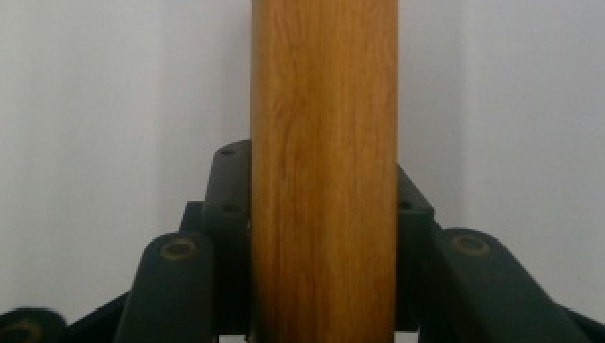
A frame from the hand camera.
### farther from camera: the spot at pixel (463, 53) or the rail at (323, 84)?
the spot at pixel (463, 53)

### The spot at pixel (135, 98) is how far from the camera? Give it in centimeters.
19.5 centimeters

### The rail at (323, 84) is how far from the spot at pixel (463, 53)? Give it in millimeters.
140 millimeters

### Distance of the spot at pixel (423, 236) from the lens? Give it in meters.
0.083 meters

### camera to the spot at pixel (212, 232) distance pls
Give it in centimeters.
8.1 centimeters

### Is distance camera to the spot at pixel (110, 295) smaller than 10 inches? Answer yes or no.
yes

